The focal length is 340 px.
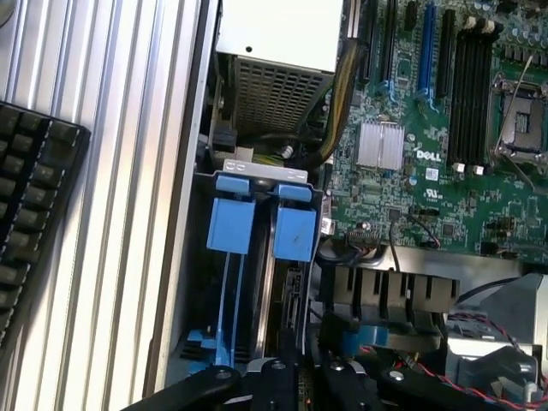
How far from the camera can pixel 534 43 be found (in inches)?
13.84

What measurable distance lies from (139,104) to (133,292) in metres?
0.18

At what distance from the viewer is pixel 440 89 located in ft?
1.08

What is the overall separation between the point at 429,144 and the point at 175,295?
28.8 centimetres

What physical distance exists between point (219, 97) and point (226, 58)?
26 mm

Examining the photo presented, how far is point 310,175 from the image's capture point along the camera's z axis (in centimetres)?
26.5

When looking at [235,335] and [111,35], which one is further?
[111,35]

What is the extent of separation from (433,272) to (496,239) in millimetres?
69

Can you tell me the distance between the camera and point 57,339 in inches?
12.00

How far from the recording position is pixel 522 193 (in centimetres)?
34.3

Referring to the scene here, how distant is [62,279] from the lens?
1.007ft

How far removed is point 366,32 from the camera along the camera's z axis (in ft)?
1.07

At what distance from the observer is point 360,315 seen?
0.24 m

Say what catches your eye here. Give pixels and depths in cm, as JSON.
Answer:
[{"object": "green motherboard", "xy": [403, 184], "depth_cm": 32.6}]

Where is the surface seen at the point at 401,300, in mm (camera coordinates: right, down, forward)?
(93, 66, 243)

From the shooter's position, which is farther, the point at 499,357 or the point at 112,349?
the point at 112,349

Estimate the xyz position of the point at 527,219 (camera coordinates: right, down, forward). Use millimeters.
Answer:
(260, 10, 342)

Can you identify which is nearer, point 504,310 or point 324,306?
point 324,306
